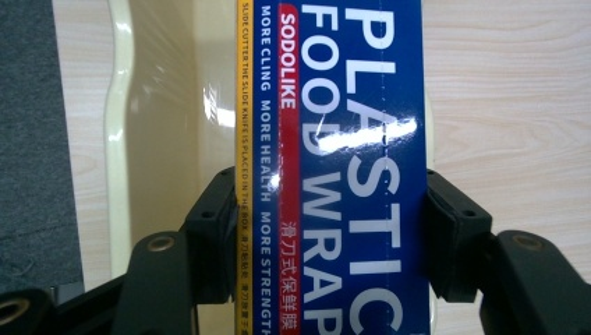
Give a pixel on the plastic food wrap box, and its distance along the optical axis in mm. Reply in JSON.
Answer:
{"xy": [342, 140], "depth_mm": 86}

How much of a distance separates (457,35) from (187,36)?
11.14 inches

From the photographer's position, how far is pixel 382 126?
8.7 cm

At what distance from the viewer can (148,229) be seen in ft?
0.55

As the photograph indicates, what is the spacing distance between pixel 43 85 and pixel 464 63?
112.6cm

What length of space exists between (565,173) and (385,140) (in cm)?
40.4

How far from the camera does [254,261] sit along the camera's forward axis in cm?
8.2

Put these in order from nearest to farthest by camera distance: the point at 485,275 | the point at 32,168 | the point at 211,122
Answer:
1. the point at 485,275
2. the point at 211,122
3. the point at 32,168

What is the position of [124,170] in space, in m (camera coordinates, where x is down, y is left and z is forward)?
(0.002, 0.082, 0.145)

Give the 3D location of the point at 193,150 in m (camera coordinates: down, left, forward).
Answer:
(-0.016, 0.095, 0.279)

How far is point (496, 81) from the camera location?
1.117 feet

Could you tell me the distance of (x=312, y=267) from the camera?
83 mm

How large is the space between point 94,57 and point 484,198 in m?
0.43

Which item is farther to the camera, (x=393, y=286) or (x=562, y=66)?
(x=562, y=66)

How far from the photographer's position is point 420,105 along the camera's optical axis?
8.9 centimetres

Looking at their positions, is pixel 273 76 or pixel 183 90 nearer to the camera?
pixel 273 76

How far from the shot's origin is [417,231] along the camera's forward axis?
0.09m

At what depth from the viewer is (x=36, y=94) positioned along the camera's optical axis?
2.997 feet
